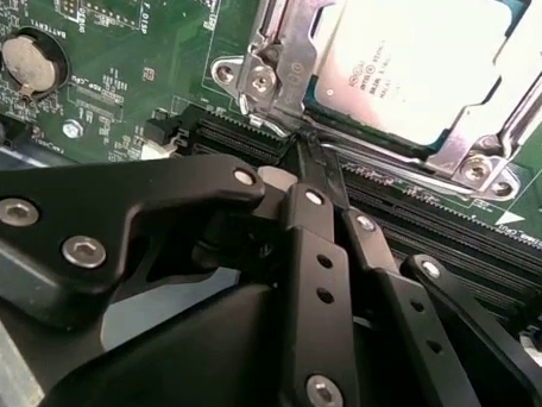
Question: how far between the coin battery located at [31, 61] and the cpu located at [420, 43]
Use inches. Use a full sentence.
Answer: A string stretched from the coin battery located at [31, 61] to the cpu located at [420, 43] would measure 5.0 inches.

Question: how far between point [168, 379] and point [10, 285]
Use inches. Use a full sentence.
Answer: A string stretched from point [168, 379] to point [10, 285] would measure 1.1 inches.

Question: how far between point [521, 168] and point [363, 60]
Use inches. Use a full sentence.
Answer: A string stretched from point [521, 168] to point [363, 60] would measure 2.4 inches.

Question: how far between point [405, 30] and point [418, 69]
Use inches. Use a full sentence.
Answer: A string stretched from point [405, 30] to point [418, 69] would measure 0.4 inches.

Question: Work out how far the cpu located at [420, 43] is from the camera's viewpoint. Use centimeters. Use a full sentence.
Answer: In camera coordinates, the cpu located at [420, 43] has a depth of 12.1 centimeters.

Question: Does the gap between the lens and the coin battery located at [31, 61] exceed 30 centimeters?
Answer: no

